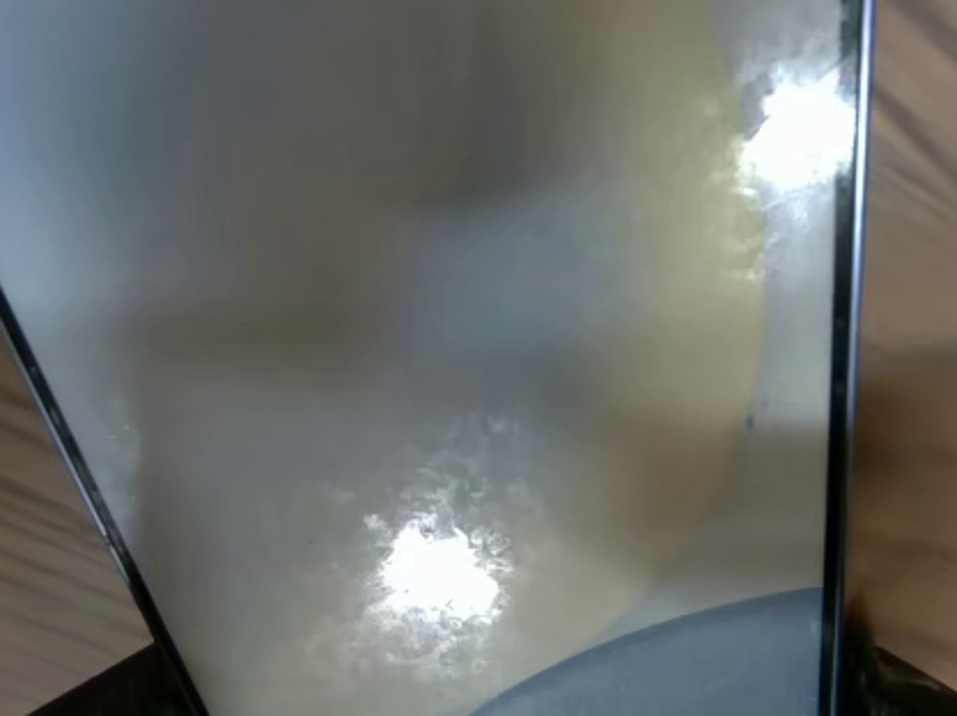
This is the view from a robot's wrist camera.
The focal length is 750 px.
1. How should I move — left/right, up/down — so the gripper aims at the phone? Answer in a sentence.
Shift it 0.009 meters to the left and 0.055 meters up.
